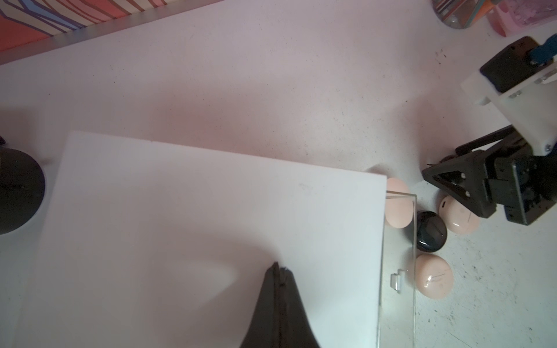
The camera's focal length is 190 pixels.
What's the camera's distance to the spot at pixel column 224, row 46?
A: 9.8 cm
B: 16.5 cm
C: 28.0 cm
C
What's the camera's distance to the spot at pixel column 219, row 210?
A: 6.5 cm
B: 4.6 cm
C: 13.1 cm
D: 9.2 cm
D
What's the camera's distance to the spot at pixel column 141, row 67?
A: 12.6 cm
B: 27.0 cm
B
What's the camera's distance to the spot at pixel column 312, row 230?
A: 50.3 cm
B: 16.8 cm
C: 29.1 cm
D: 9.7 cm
D
